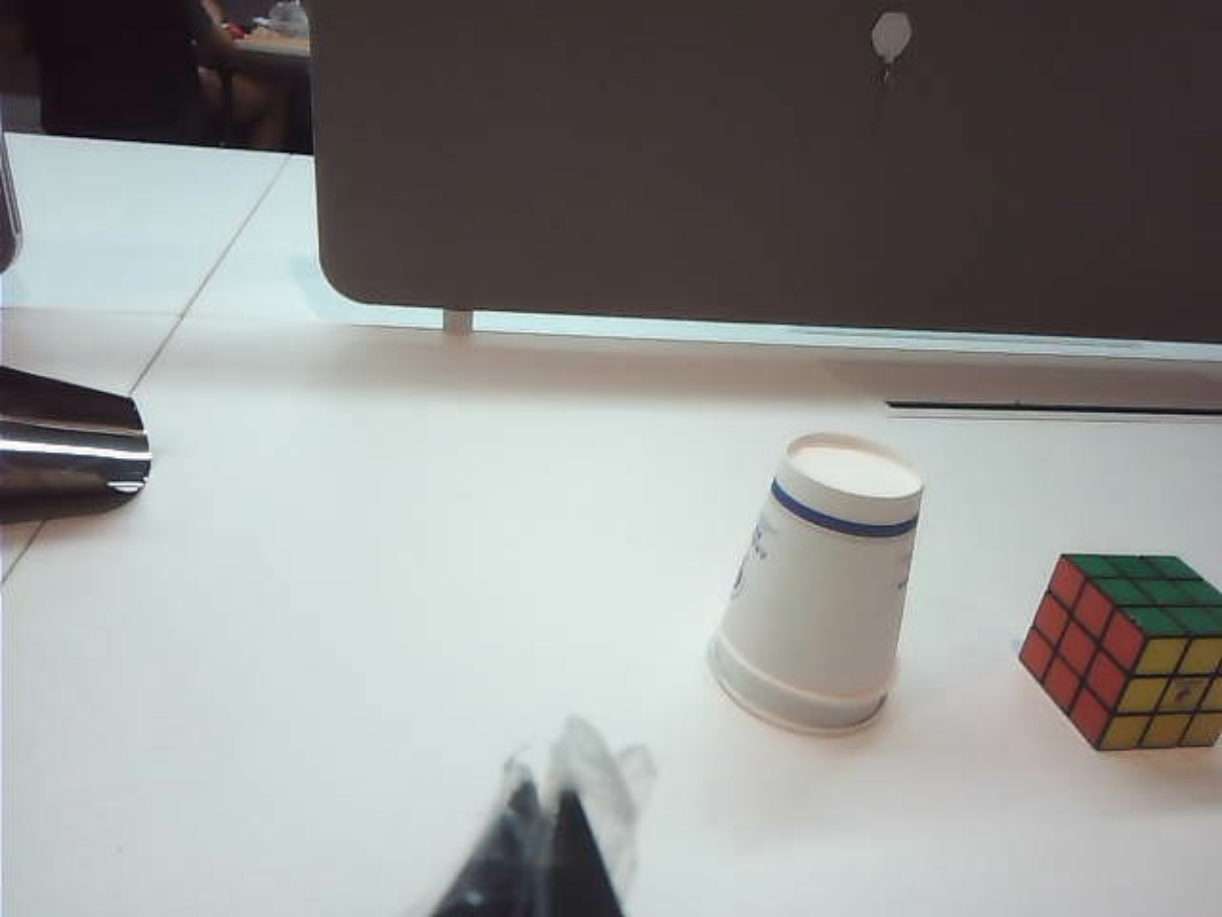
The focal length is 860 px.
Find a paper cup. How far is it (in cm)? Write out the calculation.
Location: (821, 583)
Edges: (780, 724), (879, 447)
Size in the image = √((879 − 780)² + (724 − 447)²) = 294 px
Real size ≈ 11.4 cm
Distance from the camera = focal length × real size ÷ size in the image = 860 × 11.4 ÷ 294 = 33.3 cm
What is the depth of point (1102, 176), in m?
0.732
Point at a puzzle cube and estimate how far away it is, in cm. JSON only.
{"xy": [1131, 652], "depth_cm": 32.8}
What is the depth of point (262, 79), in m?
2.544
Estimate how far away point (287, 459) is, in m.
0.475
